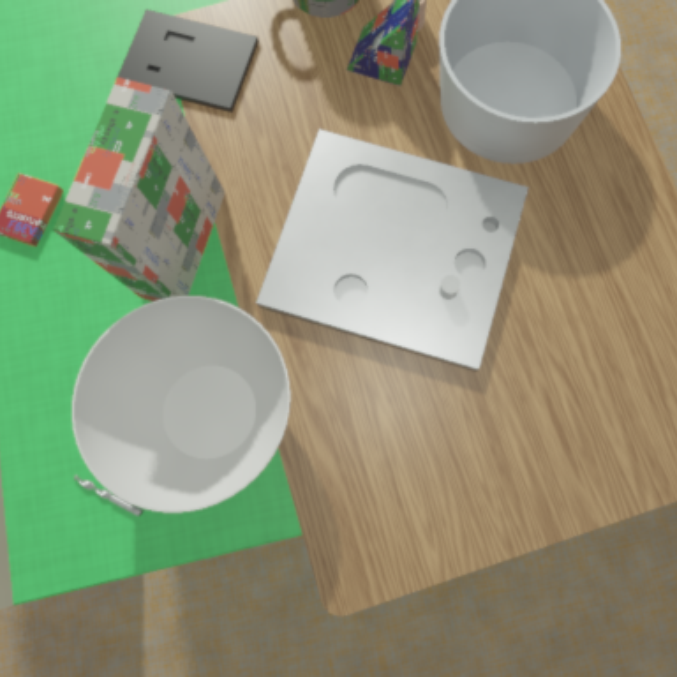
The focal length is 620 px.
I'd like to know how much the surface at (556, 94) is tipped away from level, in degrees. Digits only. 0
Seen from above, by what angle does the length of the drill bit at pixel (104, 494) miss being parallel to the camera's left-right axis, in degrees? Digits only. 27
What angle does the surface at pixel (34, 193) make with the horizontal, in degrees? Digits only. 0
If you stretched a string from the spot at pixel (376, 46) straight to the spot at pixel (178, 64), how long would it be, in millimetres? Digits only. 204
